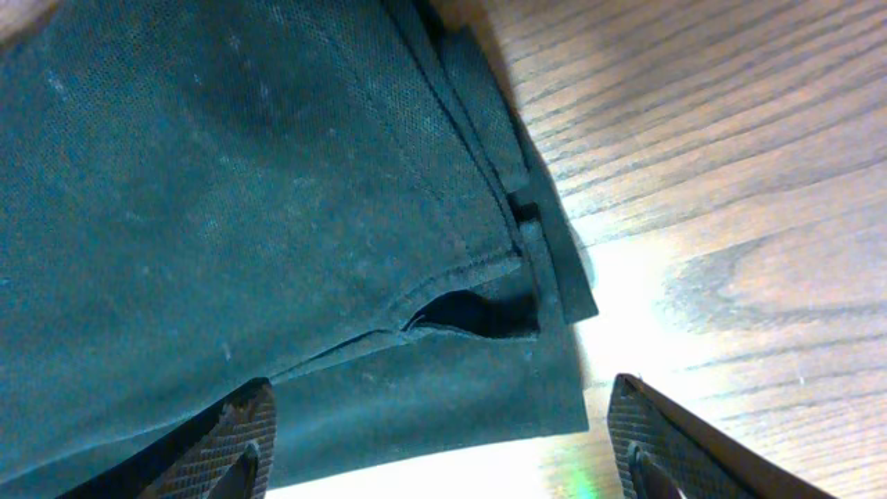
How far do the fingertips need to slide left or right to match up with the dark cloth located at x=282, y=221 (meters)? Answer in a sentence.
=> The sideways correction needed to align the end effector with the dark cloth located at x=282, y=221 is 0.048m to the left.
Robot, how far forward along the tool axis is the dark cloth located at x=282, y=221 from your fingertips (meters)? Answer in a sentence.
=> Projected onto the approach axis, the distance from the fingertips to the dark cloth located at x=282, y=221 comes to 0.054m.
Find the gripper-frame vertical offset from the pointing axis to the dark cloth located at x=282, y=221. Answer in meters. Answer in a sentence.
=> The up/down move of the end effector in its own frame that lines it up with the dark cloth located at x=282, y=221 is 0.022m up.
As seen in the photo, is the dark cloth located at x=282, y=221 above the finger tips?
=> Yes.
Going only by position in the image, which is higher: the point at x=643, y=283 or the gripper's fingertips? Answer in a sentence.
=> The point at x=643, y=283 is higher in the image.
